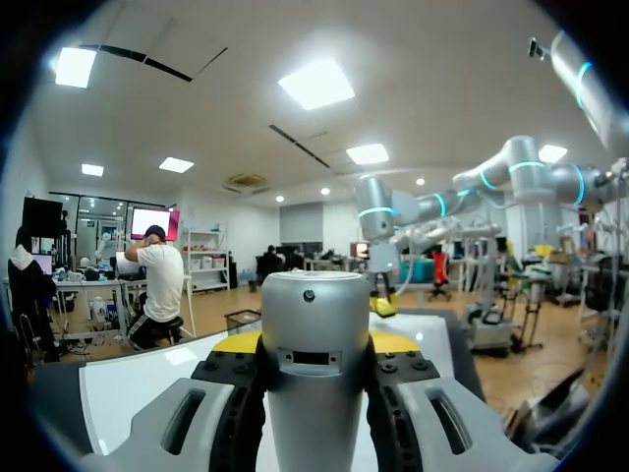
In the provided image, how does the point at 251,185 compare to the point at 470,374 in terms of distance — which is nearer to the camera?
the point at 470,374

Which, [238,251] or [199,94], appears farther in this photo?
[238,251]

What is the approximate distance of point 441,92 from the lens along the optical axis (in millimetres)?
1507

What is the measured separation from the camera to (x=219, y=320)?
2.65m

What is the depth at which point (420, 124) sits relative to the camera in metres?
2.21

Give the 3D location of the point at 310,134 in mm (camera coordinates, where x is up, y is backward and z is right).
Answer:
(1542, -2660, -134)

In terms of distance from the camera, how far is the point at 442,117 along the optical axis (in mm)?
1942

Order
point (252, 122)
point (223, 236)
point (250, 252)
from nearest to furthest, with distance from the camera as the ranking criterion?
point (252, 122), point (223, 236), point (250, 252)

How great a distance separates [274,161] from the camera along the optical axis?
11.592 ft

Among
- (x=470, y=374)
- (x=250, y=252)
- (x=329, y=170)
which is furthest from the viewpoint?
(x=250, y=252)

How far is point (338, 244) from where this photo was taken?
218.28 inches

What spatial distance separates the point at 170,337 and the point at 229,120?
2.54 meters

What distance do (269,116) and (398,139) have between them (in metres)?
1.86

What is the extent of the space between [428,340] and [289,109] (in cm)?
253.0

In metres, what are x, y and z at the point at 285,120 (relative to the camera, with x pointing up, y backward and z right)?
(1.565, -2.300, -0.433)

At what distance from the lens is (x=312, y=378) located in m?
0.07

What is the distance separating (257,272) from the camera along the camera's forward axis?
5910 millimetres

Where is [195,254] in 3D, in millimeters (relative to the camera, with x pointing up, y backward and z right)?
(-262, -4377, -2994)

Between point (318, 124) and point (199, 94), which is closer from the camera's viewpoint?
point (199, 94)

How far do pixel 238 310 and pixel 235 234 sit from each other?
9.033 ft

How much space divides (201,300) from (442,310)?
419.1 centimetres

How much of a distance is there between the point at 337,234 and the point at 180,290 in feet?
14.71

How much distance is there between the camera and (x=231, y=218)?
17.514 feet
